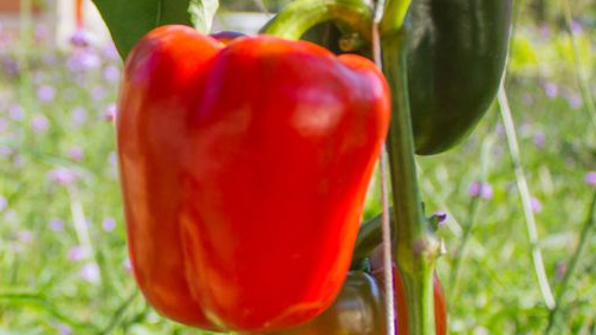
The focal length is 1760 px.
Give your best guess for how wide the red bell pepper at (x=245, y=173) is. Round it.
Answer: Roughly 9 cm.
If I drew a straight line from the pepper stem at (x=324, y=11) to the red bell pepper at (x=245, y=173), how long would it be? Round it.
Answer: Roughly 6 cm.
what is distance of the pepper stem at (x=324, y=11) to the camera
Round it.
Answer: Roughly 55 cm.
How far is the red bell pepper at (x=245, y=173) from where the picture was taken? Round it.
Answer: Roughly 54 cm.
